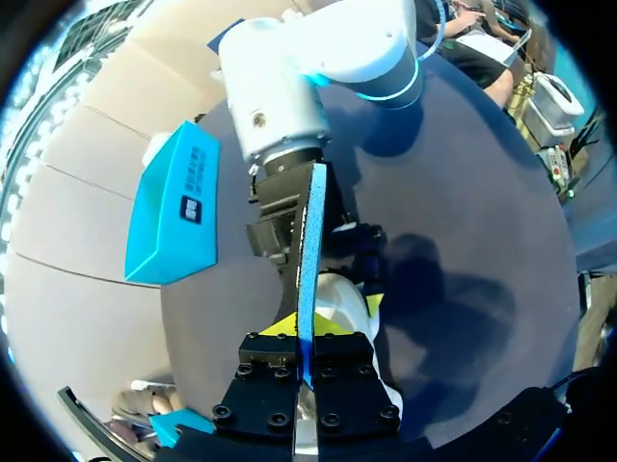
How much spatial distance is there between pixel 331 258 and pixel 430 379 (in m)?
0.227

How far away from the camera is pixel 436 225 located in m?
0.226

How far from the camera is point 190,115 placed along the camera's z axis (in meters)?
1.802

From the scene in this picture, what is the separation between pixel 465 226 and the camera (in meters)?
0.205

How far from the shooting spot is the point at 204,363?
361 millimetres

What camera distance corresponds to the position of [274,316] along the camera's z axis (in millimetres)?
307

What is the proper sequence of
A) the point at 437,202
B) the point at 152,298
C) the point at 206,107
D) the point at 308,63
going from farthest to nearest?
the point at 206,107, the point at 152,298, the point at 437,202, the point at 308,63

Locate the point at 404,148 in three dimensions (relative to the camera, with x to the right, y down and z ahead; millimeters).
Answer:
(150, -134, 267)

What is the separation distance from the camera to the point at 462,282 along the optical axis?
0.194m

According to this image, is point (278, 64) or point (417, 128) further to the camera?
point (417, 128)

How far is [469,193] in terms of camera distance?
8.22 inches

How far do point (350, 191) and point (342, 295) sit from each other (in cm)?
17.2

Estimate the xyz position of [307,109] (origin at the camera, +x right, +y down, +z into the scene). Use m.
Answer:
(0.000, -0.114, 0.158)

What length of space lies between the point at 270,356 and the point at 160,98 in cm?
255.4

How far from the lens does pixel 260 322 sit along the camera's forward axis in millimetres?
315

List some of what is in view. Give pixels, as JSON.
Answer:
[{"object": "thin blue insole", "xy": [310, 242]}]

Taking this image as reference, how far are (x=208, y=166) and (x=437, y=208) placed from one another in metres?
0.495

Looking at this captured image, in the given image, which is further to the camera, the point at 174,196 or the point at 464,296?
the point at 174,196
